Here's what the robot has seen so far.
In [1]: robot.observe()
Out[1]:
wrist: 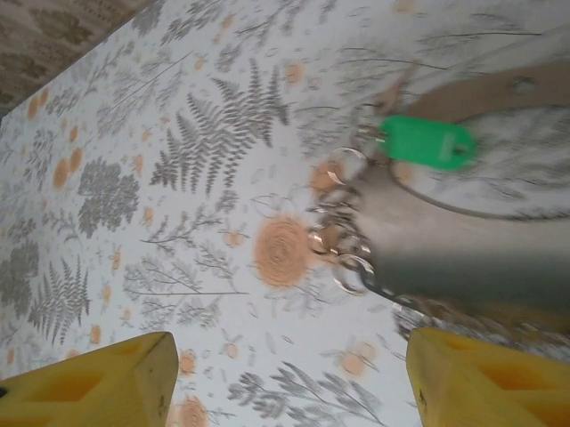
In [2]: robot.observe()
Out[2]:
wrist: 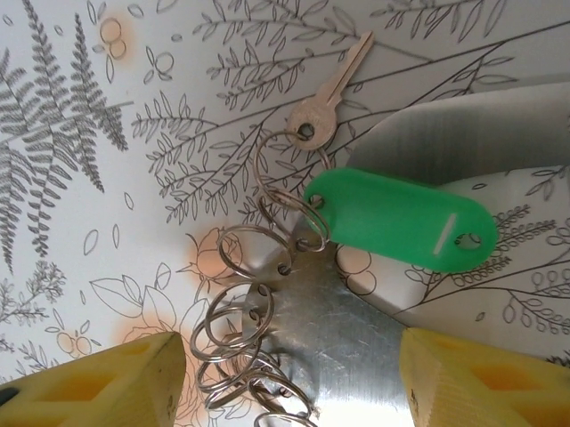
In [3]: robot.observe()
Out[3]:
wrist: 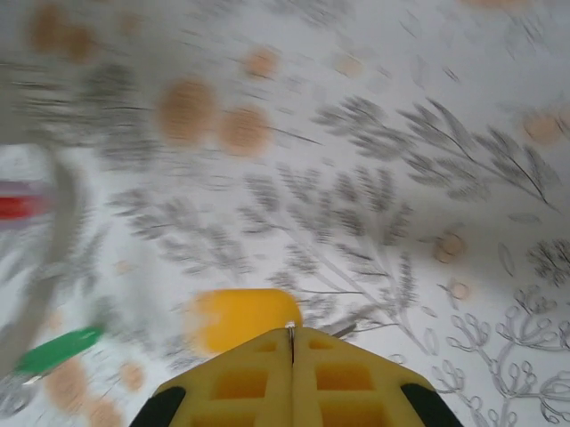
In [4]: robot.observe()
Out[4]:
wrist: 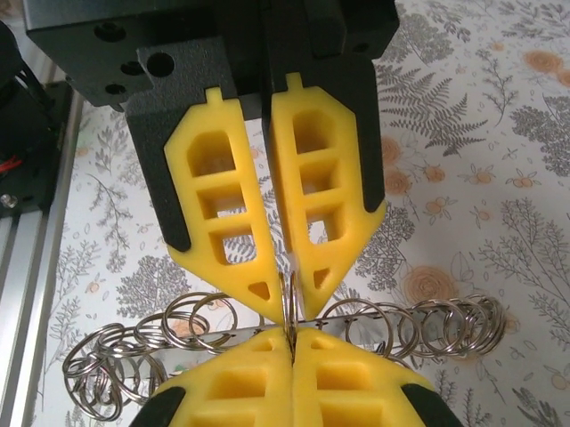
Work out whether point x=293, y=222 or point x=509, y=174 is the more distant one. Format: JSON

{"estimate": "point x=509, y=174"}

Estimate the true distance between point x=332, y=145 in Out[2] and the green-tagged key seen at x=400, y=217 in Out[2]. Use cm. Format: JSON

{"estimate_cm": 2.8}

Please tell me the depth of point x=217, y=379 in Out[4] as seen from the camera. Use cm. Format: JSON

{"estimate_cm": 6.9}

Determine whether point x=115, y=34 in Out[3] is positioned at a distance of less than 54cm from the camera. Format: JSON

{"estimate": true}

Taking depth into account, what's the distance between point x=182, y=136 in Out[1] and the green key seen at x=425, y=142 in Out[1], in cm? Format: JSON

{"estimate_cm": 20.9}

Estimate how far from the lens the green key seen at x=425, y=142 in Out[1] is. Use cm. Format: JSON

{"estimate_cm": 17.3}

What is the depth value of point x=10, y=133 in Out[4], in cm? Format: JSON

{"estimate_cm": 35.2}

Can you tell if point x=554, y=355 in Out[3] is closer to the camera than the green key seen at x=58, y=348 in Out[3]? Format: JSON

{"estimate": true}

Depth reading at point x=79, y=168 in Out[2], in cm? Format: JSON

{"estimate_cm": 13.0}

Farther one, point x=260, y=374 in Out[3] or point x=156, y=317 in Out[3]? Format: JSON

{"estimate": "point x=156, y=317 in Out[3]"}

